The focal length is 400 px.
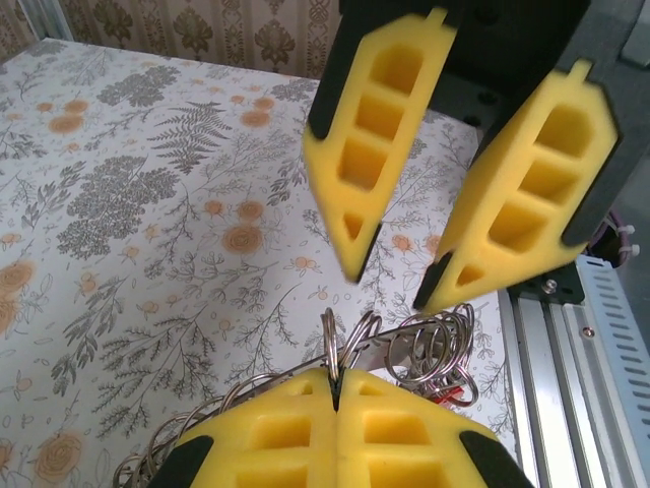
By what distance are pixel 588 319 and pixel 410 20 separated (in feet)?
1.23

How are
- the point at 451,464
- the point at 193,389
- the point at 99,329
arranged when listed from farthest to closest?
the point at 99,329, the point at 193,389, the point at 451,464

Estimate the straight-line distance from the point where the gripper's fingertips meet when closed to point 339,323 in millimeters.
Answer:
252

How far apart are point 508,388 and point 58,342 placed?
1.191 ft

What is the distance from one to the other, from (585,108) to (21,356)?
384 millimetres

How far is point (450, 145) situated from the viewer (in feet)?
1.75

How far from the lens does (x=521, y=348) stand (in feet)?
1.13

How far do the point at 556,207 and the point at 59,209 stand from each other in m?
0.46

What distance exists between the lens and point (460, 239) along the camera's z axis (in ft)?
0.31

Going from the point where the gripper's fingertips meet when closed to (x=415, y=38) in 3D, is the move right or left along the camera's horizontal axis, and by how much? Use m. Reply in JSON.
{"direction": "right", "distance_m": 0.018}

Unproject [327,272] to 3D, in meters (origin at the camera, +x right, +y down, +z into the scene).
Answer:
(-0.001, 0.027, 0.379)

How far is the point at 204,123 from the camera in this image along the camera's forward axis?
522mm

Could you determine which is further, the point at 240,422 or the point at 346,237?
the point at 346,237

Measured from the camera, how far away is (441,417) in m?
0.07

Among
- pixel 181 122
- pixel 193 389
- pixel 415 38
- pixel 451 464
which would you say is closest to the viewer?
pixel 451 464

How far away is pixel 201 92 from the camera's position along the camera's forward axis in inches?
22.56

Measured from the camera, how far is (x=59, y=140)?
1.564 ft

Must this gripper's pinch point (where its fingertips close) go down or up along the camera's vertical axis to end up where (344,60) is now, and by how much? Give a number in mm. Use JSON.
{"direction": "up", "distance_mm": 77}

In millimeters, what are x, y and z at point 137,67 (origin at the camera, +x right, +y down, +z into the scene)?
(-295, -273, 605)

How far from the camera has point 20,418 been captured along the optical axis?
0.28 m

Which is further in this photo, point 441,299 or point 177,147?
point 177,147

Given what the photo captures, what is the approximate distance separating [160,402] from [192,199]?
216mm

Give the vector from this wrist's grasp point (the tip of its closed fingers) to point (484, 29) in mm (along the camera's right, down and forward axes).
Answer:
(41, -93, 13)

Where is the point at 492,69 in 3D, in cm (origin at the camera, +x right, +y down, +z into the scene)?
(4.9, -5.3, 11.8)

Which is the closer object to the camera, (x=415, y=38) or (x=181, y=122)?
(x=415, y=38)

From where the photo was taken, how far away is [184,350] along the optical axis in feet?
1.04
